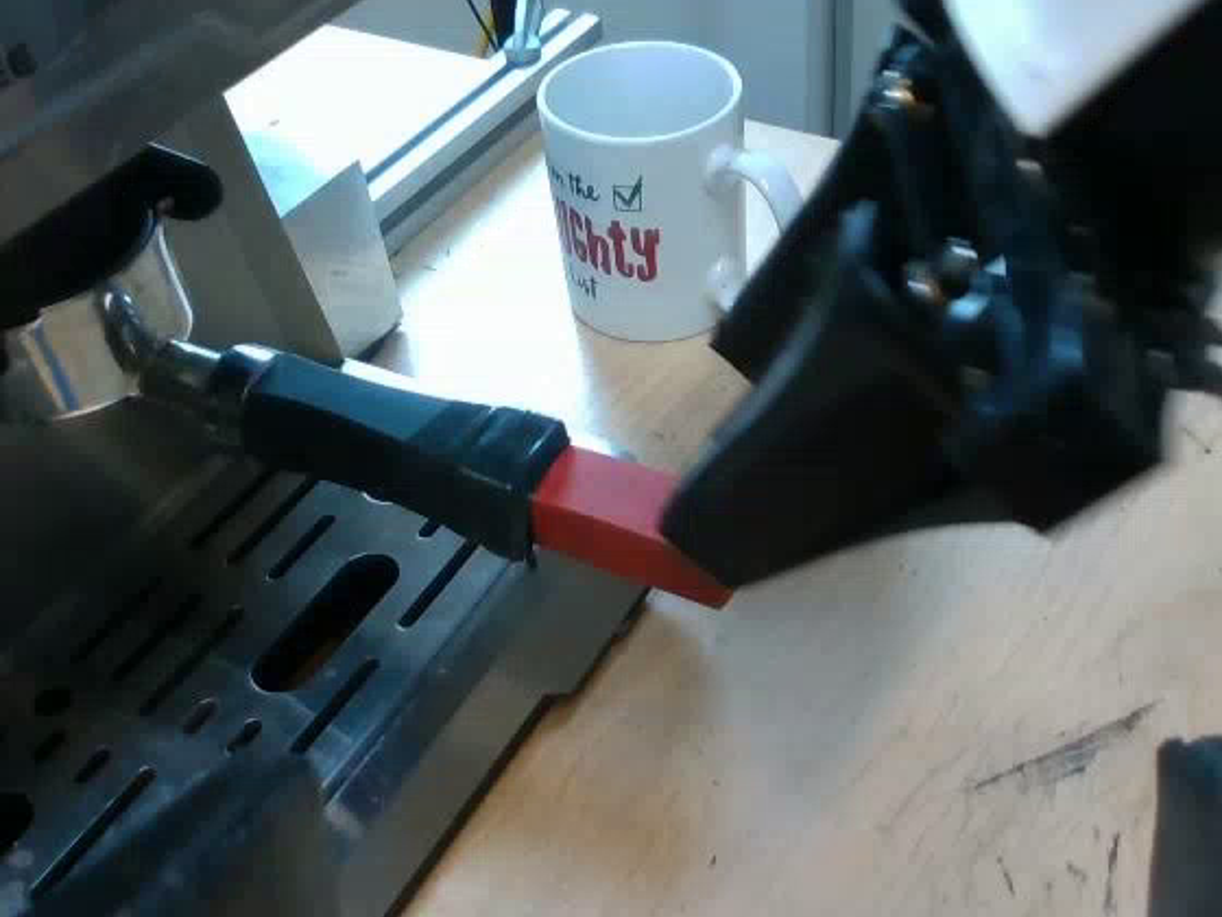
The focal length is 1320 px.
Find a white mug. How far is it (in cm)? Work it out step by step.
Location: (647, 191)
Endpoints: (647, 39), (698, 334)
Size in pixels = sqrt((698 - 647)^2 + (334 - 39)^2) = 299 px
Actual size: about 12.1 cm
Distance from the camera = focal length * actual size / size in pixels = 1320 * 12.1 / 299 = 53.4 cm
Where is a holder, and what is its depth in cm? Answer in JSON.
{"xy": [328, 411], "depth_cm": 29.2}
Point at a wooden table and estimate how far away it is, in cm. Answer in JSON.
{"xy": [873, 778], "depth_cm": 40.7}
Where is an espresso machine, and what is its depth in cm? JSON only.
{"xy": [238, 667], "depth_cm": 37.4}
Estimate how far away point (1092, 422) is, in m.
0.157
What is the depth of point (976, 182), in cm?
19.5
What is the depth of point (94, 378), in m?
0.304
